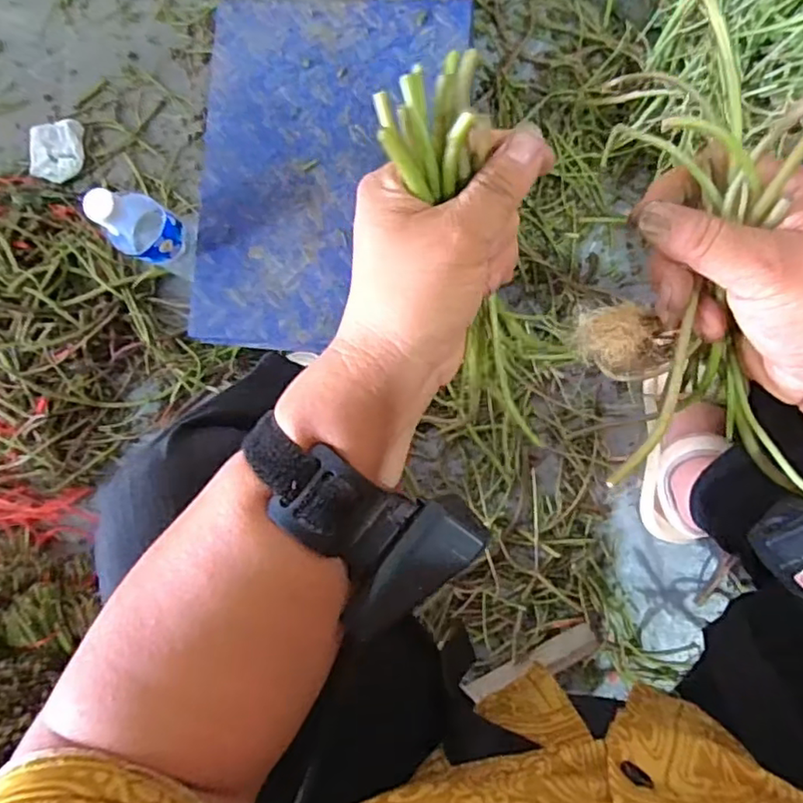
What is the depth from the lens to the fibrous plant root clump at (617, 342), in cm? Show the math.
Edge pixels: (571, 339), (675, 339)
Actual span across the view ≈ 5.6 cm
Span in the image = 675 - 571 = 104 px
Focal length ≈ 610 px
Distance from the camera = focal length · actual span / span in the image = 610 · 5.6 / 104 = 32.8 cm
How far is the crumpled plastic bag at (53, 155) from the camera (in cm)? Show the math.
Edge pixels: (61, 119), (61, 184)
Actual span across the view ≈ 8.7 cm
Span in the image = 184 - 119 = 65 px
Distance from the camera = focal length · actual span / span in the image = 610 · 8.7 / 65 = 81.6 cm
